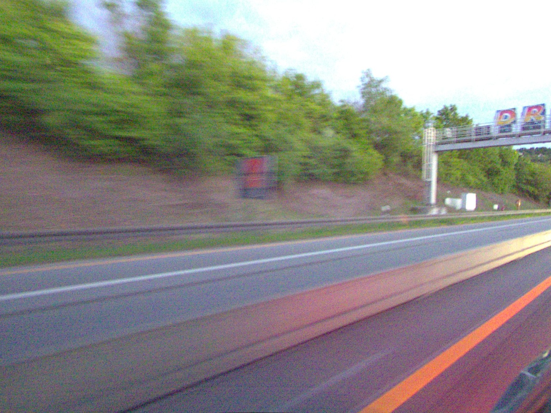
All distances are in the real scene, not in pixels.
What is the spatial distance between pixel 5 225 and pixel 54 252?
3.75 metres

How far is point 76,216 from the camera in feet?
41.5

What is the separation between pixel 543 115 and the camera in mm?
27107

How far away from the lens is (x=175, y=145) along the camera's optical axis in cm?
1765

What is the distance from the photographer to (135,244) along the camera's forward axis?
11.6 metres

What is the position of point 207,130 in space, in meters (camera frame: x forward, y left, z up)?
(19.70, 3.96, 4.26)

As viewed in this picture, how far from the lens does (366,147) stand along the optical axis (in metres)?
36.1

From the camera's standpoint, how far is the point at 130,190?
51.8 ft

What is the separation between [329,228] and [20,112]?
15956mm

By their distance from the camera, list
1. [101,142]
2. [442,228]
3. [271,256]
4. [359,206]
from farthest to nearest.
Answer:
1. [359,206]
2. [442,228]
3. [101,142]
4. [271,256]

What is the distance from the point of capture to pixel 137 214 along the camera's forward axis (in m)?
14.4

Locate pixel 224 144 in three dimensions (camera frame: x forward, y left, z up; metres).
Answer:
(21.30, 3.20, 3.76)

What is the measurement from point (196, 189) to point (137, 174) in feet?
10.0

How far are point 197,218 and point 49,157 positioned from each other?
23.7ft

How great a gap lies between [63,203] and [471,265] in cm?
1366

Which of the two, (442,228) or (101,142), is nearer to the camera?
(101,142)

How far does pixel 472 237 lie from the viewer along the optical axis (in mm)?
15009

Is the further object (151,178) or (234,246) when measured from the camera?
(151,178)

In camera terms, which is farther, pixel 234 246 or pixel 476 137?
pixel 476 137

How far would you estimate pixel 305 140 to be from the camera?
89.5 feet

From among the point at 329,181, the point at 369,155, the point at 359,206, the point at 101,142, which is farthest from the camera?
the point at 369,155

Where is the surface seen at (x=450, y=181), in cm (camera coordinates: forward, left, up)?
(4771, -2366, 320)

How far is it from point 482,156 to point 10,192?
63.9 metres
